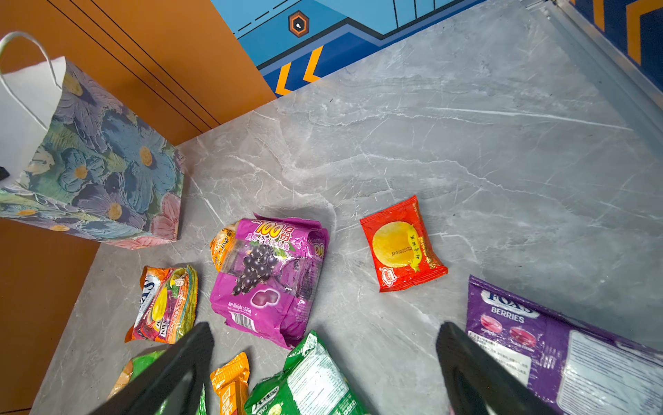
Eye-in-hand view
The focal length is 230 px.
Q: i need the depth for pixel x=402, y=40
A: 19.5 in
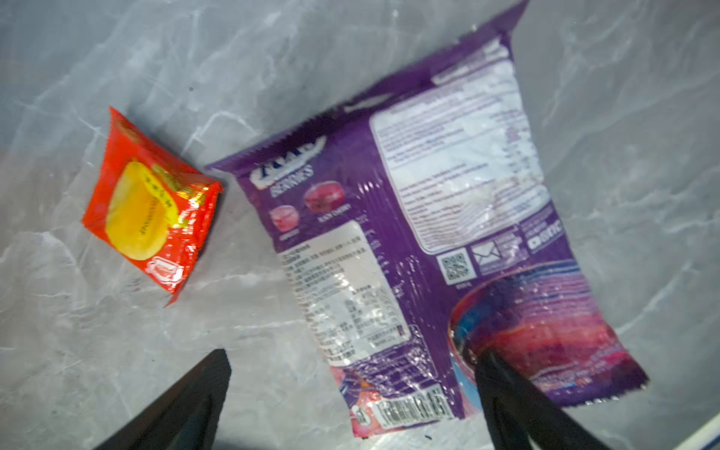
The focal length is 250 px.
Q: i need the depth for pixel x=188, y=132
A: 6.9 in
